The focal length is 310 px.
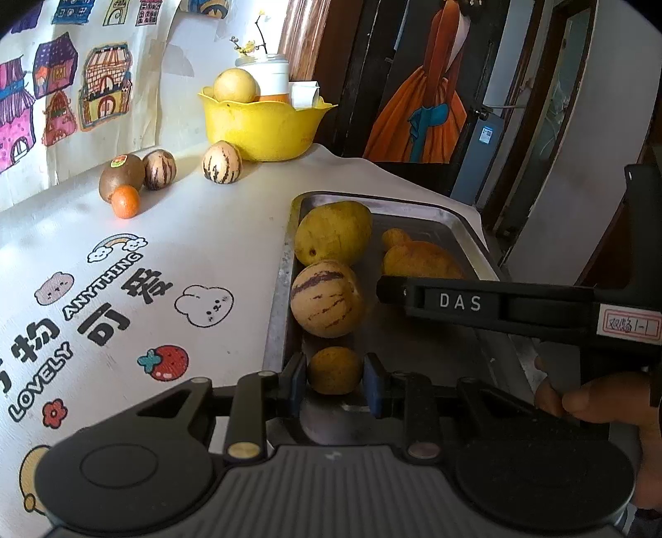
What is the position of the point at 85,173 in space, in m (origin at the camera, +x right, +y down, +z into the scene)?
(-0.295, -0.134, 0.256)

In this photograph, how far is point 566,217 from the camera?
3.198ft

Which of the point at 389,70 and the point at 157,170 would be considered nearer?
the point at 157,170

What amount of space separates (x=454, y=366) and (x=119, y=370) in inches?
8.36

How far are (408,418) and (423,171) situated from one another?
1.19 m

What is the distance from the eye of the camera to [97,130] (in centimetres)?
24.4

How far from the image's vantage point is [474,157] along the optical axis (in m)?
1.59

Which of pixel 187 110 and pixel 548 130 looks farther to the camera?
pixel 548 130

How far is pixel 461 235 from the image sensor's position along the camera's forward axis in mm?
325

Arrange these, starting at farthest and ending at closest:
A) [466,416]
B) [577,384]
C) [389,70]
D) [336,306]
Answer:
[389,70]
[336,306]
[577,384]
[466,416]

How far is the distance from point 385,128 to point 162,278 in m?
0.81

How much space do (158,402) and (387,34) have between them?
865 mm

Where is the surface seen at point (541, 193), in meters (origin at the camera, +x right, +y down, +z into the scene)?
(1.059, -0.469, 1.250)

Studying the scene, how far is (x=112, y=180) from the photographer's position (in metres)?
0.24

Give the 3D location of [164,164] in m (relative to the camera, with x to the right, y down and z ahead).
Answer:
(-0.194, -0.139, 0.294)

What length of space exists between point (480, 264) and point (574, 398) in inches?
7.89

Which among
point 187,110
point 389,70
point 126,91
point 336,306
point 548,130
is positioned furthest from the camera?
point 548,130

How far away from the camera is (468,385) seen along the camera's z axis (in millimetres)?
89

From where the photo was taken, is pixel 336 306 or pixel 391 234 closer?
pixel 336 306

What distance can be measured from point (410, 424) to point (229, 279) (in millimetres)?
184

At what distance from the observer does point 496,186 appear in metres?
2.04

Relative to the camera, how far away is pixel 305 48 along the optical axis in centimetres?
42.2

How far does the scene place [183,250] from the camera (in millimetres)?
233
